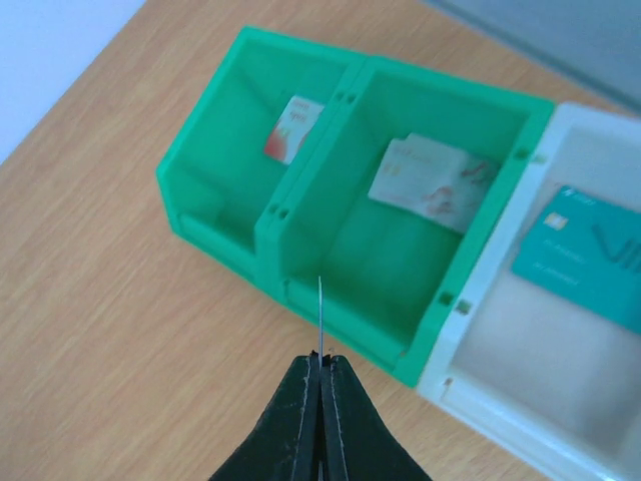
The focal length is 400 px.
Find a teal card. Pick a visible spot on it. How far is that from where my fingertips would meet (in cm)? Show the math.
Where the fingertips would meet: pixel (320, 377), depth ≈ 9.5 cm
Teal card: pixel (579, 253), depth ≈ 25.2 cm
Ahead = object depth - fingertip depth = 25.2 - 9.5 = 15.7 cm
Right of the fingertips ≈ 16.8 cm
Down from the fingertips ≈ -2.4 cm
Total distance = √(ahead² + right² + down²) = √(15.7² + 16.8² + (-2.4)²) = 23.1 cm
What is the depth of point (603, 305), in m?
0.24
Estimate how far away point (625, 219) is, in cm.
24.8
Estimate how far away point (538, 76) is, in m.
0.30
